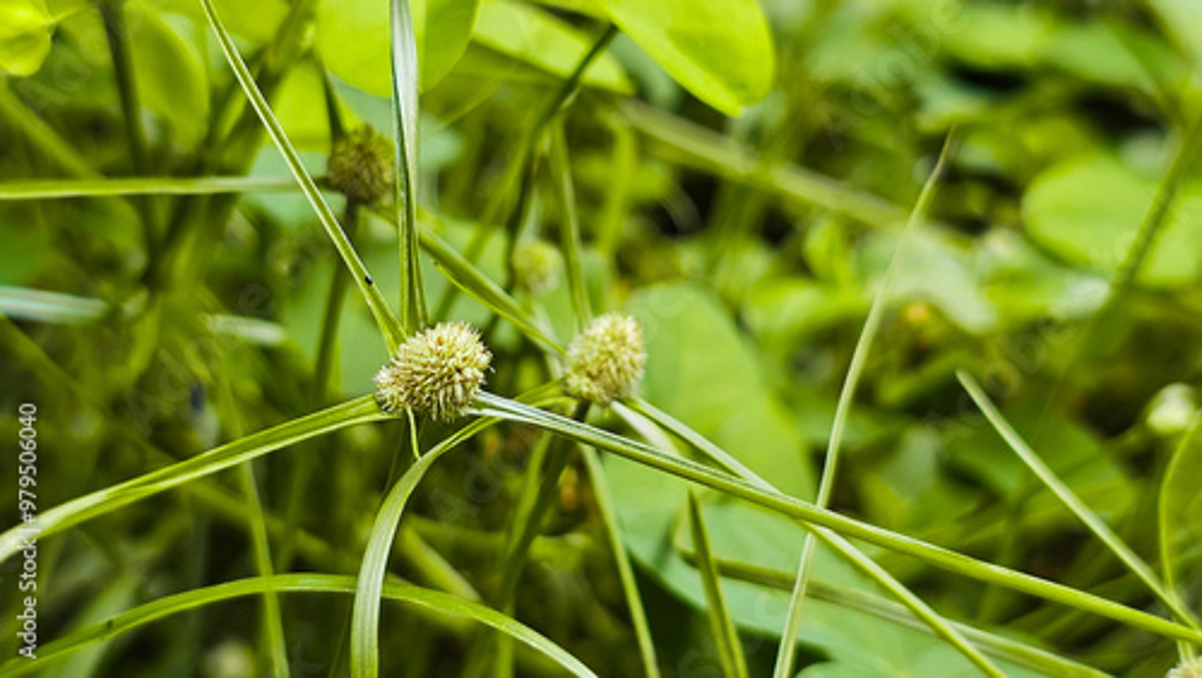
**I'm trying to tell which is farther from the camera, the broad green leaf seen at [717, 383] or the spiky floret seen at [433, 373]. Return JSON.**
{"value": "broad green leaf"}

**I'm trying to tell which is farther from the camera, the spot at pixel [849, 70] or the spot at pixel [671, 385]. Return JSON.**
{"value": "spot at pixel [849, 70]"}

**I'm trying to tell which is farther from the camera, the spot at pixel [705, 46] or the spot at pixel [75, 78]. Return JSON.**
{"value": "spot at pixel [75, 78]"}

**Measure how far the spiky floret seen at [433, 373] and the broad green leaf seen at [717, 383] are from each other. I need it in cm. Return JSON.**
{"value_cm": 6.3}

**Not the pixel distance, the real one: how far is the spot at pixel [75, 78] from the spot at pixel [705, 46] in cm? Return JSON.**
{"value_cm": 7.3}

**How far apart are the spot at pixel [671, 385] and the spot at pixel [849, 70] in real space, point to point in cm? Return JSON.**
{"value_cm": 7.5}

